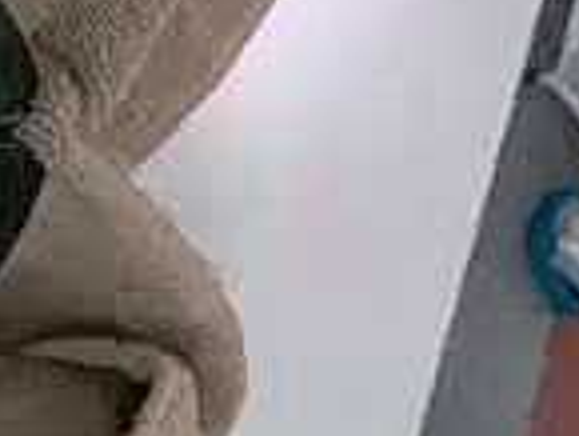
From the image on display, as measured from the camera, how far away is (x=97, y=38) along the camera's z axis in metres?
0.339

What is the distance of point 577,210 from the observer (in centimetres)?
218.0

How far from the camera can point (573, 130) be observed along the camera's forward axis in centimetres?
231.3

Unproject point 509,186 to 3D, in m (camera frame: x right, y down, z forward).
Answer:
(0.536, -0.080, 2.093)

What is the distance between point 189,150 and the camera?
43.0cm

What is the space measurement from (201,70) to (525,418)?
1.943 meters

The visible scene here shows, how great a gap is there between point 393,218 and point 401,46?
10.8 cm

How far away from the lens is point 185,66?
420 mm

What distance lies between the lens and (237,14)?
0.440m

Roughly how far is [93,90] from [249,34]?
0.428ft

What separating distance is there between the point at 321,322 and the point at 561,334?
1950 mm

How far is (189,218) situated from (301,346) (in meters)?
0.103

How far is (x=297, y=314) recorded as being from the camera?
482 millimetres

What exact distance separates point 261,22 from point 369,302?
0.582 ft

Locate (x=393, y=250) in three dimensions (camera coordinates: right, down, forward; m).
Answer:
(0.064, 0.018, 0.535)

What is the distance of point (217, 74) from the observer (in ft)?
1.431

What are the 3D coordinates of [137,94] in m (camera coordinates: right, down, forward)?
(-0.070, -0.058, 0.401)

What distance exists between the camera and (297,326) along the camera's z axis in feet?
1.581
